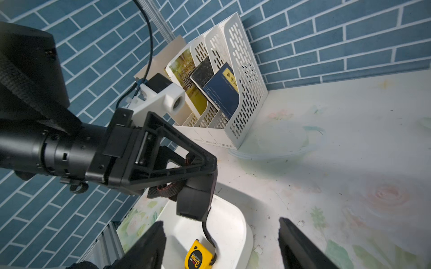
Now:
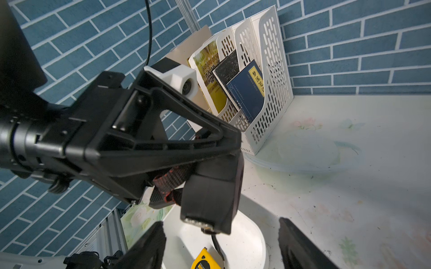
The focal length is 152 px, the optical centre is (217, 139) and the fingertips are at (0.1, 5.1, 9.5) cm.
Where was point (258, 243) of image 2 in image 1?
[243, 226]
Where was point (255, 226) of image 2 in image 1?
[240, 212]
